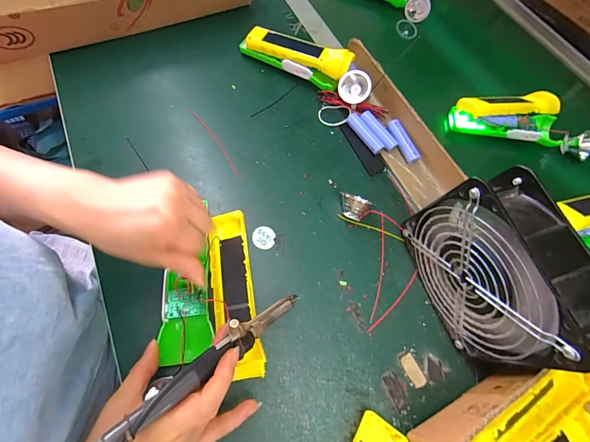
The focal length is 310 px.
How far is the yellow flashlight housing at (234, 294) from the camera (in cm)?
32.6
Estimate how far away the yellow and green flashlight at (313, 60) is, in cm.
46.5
